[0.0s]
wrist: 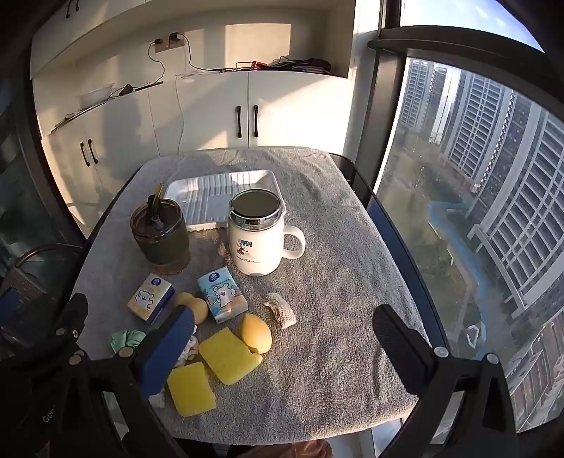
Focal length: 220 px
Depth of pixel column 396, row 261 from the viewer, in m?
0.398
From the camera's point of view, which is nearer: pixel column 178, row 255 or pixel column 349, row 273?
pixel column 178, row 255
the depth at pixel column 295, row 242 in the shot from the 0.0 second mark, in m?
0.414
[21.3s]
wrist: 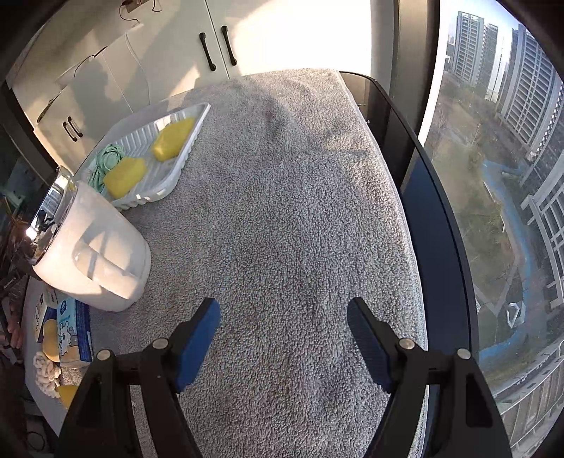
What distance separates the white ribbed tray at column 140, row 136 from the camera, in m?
0.288
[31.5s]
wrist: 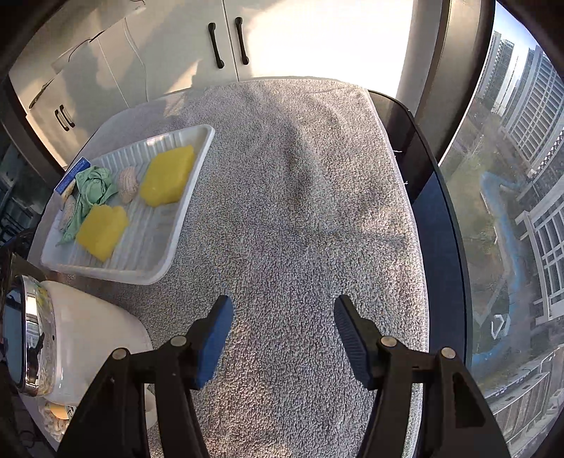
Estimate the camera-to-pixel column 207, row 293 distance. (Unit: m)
0.165
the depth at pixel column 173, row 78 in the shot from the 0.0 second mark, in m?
0.763
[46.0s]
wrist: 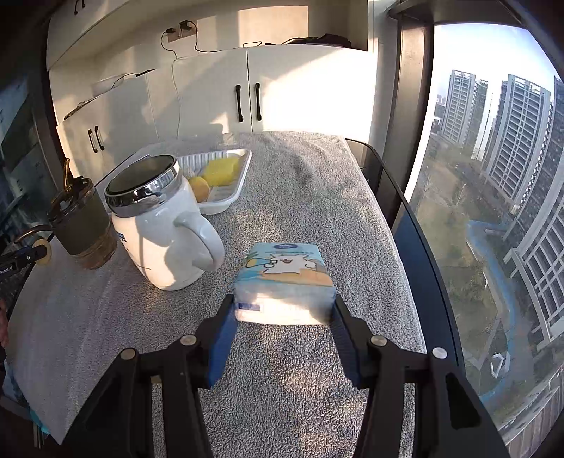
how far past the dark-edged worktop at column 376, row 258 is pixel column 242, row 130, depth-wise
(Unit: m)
0.417
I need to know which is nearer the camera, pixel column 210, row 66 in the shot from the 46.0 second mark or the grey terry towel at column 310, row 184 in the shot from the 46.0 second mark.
grey terry towel at column 310, row 184 in the shot from the 46.0 second mark
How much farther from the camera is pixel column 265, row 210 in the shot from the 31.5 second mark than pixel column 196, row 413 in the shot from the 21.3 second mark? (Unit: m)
0.085
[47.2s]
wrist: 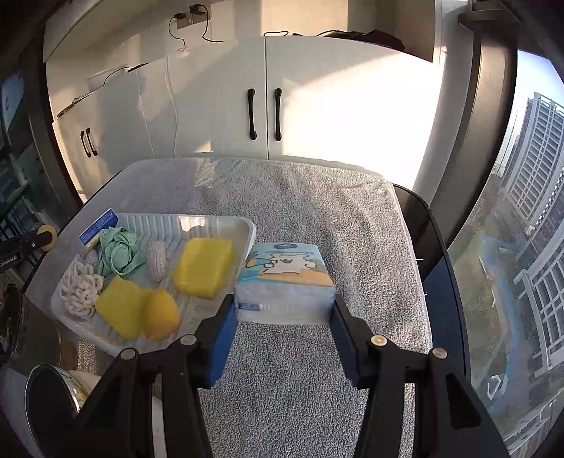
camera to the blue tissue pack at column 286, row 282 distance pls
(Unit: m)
0.104
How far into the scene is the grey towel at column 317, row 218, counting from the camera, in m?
0.305
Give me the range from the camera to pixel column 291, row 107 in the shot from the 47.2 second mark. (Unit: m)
0.415
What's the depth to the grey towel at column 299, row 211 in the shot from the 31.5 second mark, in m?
0.188
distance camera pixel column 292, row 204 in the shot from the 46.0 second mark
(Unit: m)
0.310
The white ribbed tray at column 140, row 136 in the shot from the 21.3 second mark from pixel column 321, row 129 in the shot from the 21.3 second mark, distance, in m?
0.314
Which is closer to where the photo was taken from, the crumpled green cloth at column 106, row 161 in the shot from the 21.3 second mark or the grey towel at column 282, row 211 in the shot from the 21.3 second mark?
grey towel
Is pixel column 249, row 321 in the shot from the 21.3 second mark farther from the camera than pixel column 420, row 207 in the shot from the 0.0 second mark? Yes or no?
No.
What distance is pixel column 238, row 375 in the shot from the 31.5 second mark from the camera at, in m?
0.135
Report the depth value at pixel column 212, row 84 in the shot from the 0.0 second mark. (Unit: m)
0.576
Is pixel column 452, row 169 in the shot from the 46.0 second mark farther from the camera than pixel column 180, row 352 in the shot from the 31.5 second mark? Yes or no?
Yes.
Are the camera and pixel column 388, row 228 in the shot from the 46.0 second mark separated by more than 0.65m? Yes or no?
No.
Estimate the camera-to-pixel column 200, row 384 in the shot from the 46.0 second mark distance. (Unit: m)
0.063
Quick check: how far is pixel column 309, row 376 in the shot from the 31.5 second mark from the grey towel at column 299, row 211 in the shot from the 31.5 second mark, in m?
0.135
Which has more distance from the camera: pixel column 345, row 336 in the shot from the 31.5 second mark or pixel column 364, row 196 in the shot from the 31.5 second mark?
pixel column 364, row 196 in the shot from the 31.5 second mark
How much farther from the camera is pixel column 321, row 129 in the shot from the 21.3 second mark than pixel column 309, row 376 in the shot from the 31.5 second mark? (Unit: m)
0.100
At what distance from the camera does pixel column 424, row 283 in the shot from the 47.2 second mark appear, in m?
0.240
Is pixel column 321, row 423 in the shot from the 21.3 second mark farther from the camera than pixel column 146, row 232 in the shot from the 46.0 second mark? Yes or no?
No.
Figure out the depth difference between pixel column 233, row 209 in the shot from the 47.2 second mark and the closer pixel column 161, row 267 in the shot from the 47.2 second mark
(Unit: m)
0.100
